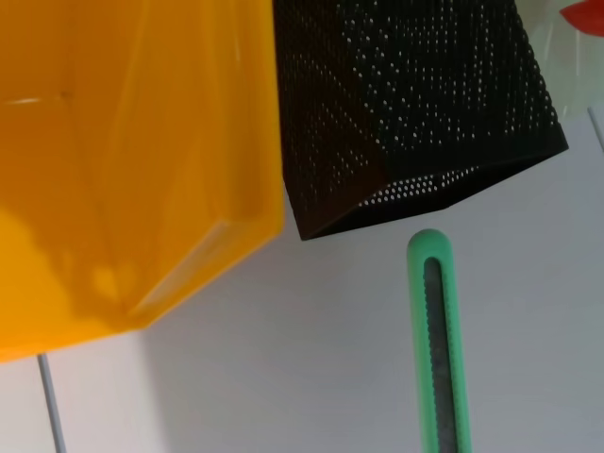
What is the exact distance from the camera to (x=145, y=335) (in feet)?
0.941

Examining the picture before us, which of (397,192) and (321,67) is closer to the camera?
(321,67)

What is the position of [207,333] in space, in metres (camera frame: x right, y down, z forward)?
(-0.052, 0.055, 0.297)

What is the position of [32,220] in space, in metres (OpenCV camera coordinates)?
(-0.123, -0.003, 0.257)

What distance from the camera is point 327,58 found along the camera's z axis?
17.5 cm

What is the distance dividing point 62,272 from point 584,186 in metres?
0.354

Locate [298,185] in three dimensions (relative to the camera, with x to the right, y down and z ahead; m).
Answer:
(-0.004, -0.016, 0.210)

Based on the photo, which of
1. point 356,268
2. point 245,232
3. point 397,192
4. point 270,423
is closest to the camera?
point 245,232

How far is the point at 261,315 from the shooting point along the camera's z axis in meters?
0.309

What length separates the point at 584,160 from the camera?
1.402 ft

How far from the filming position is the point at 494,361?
352 millimetres

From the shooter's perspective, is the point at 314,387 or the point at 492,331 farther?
the point at 492,331

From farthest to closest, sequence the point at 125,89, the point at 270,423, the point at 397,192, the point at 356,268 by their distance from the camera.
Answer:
the point at 356,268, the point at 270,423, the point at 397,192, the point at 125,89

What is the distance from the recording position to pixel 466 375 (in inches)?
13.47

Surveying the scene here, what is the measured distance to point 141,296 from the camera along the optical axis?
218mm

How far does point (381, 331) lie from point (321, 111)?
0.180 metres

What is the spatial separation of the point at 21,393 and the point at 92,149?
116 mm

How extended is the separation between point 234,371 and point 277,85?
0.510 feet

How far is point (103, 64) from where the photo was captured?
19.2cm

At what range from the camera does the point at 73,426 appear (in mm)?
266

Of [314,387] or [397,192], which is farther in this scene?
[314,387]

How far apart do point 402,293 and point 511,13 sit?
187mm

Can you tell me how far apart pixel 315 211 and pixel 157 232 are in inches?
2.28
